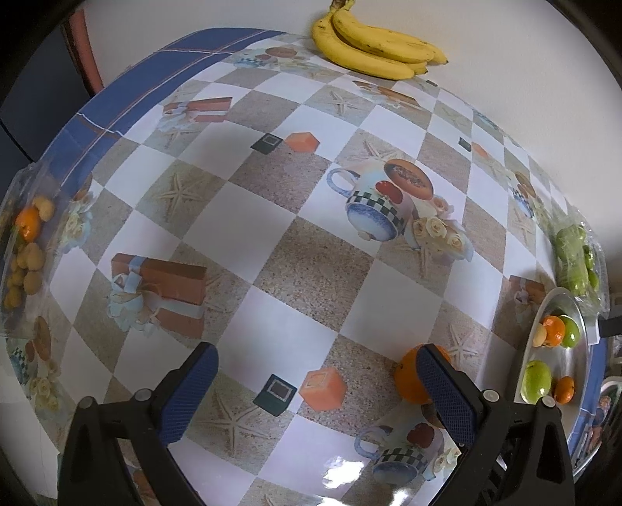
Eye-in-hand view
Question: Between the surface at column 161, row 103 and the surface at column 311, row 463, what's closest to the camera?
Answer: the surface at column 311, row 463

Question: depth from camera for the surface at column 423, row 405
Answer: about 5.9 inches

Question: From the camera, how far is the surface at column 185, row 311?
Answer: about 5.8 inches

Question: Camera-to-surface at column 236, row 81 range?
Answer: about 8.5 inches

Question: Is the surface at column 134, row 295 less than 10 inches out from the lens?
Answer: yes

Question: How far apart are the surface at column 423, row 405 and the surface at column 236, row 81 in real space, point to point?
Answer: about 15.5 inches

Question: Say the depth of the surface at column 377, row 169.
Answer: about 7.8 inches

